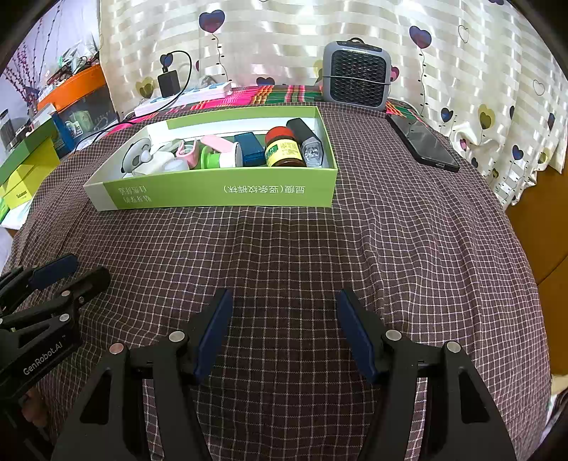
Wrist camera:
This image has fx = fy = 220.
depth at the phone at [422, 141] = 10 in
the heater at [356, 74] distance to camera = 11 in
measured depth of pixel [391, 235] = 6 in
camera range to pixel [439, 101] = 15 in
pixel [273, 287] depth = 5 in
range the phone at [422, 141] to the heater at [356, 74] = 6 in
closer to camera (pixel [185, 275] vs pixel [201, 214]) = pixel [185, 275]
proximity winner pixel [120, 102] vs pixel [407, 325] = pixel [407, 325]
